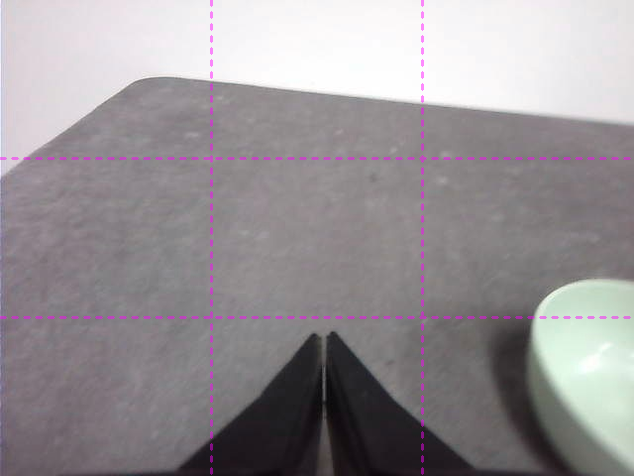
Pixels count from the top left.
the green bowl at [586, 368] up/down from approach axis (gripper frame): down 9.3 centimetres
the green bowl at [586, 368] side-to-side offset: right 15.3 centimetres
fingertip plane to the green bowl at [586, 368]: 11.7 centimetres
